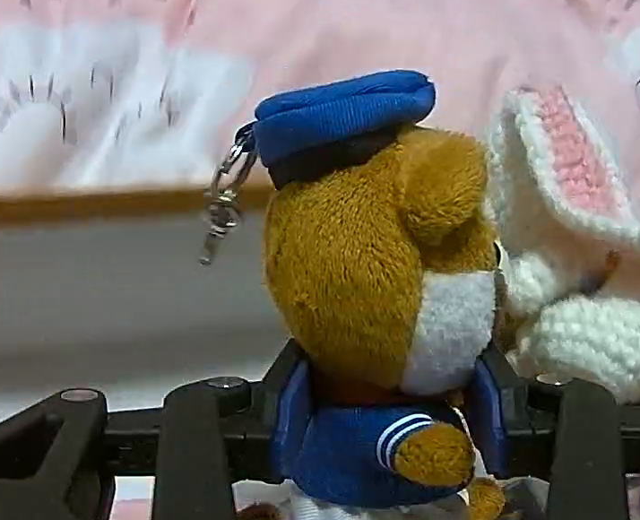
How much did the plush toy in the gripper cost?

I can't tell the plush toy's price from a photo.

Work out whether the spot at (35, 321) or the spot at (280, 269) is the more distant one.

the spot at (35, 321)

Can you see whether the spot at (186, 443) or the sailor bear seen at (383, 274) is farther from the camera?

the sailor bear seen at (383, 274)

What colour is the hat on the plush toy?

Blue with a dark band

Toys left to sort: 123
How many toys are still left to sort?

There are 123 toys left to sort.

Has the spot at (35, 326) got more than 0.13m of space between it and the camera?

yes

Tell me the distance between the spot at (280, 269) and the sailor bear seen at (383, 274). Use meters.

approx. 0.022m

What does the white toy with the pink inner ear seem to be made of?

Crocheted yarn

